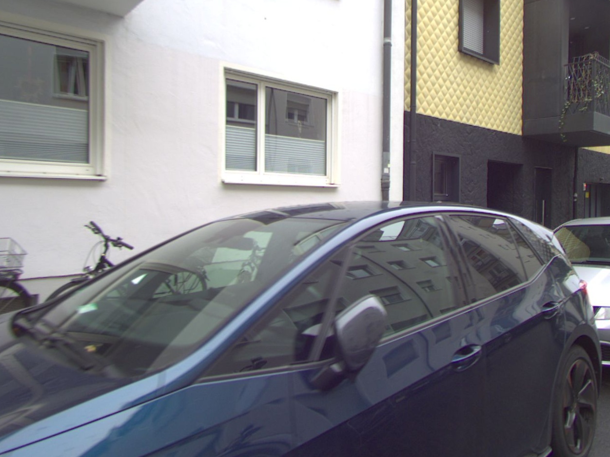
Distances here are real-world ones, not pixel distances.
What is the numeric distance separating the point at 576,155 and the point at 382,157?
25.9 ft

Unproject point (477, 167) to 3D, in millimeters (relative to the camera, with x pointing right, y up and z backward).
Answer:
(3435, 1168, -9625)

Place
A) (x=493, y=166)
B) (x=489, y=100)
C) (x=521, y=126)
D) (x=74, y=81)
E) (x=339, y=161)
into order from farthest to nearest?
(x=493, y=166) > (x=521, y=126) > (x=489, y=100) > (x=339, y=161) > (x=74, y=81)

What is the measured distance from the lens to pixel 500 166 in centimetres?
1153

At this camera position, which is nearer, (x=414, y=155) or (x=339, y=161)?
(x=339, y=161)

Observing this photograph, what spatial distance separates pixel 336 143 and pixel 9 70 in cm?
491

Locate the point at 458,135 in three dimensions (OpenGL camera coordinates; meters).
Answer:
(2.91, 1.70, -9.14)

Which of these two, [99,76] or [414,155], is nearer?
[99,76]

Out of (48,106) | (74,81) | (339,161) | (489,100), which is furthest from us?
(489,100)

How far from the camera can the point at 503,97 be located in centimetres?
1027

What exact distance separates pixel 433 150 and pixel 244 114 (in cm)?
417

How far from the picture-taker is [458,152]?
909 cm

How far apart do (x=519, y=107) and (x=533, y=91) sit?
2.53 ft

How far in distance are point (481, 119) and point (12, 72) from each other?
828cm

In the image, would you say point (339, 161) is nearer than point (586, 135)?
Yes

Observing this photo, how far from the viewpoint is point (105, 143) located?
491cm

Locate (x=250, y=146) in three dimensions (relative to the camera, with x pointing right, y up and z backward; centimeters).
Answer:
(-70, 103, -624)

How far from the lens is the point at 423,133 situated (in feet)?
27.6

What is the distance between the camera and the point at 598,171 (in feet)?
45.6

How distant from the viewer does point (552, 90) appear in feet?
34.1

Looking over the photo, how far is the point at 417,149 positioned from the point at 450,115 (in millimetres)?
1428

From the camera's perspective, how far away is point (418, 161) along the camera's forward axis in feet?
27.1

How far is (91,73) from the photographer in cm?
486
